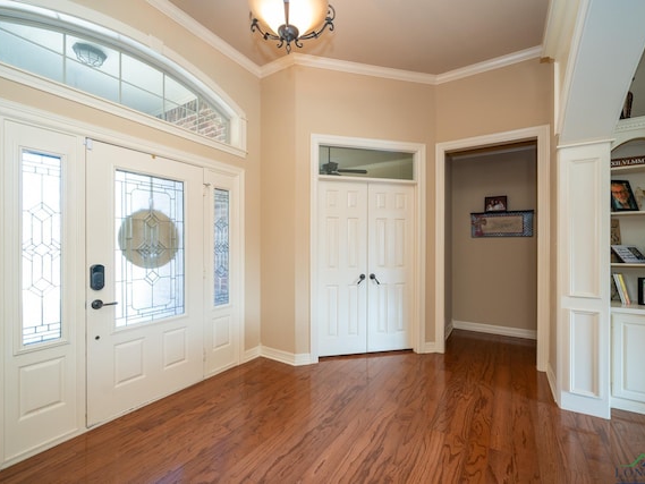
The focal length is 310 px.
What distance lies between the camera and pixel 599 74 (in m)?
1.93

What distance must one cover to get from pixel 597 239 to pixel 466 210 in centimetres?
261

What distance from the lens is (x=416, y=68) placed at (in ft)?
12.0

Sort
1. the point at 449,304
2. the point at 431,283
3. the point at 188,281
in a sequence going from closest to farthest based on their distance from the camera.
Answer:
1. the point at 188,281
2. the point at 431,283
3. the point at 449,304

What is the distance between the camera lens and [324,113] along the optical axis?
3575mm

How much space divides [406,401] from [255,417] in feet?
4.19

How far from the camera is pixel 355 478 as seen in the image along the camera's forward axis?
1.81 metres

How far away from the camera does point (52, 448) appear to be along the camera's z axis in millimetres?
2139

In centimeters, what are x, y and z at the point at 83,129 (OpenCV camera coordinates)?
(-171, -80, 227)

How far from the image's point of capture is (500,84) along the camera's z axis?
136 inches

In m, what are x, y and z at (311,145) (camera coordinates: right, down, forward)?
(-0.12, -1.09, 3.53)

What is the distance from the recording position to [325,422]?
2406 mm

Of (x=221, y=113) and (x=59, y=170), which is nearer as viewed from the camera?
(x=59, y=170)

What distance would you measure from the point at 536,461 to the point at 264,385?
2203 mm

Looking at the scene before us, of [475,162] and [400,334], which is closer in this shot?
[400,334]

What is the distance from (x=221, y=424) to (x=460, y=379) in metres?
2.29

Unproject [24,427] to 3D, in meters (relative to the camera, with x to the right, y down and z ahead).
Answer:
(-1.90, 1.18, 2.03)

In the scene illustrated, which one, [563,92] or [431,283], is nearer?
[563,92]

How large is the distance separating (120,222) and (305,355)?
89.2 inches

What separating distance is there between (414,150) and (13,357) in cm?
400

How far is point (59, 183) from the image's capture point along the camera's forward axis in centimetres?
220

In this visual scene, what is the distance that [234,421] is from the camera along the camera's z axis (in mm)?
2439

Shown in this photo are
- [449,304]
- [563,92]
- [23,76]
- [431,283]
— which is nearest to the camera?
[23,76]
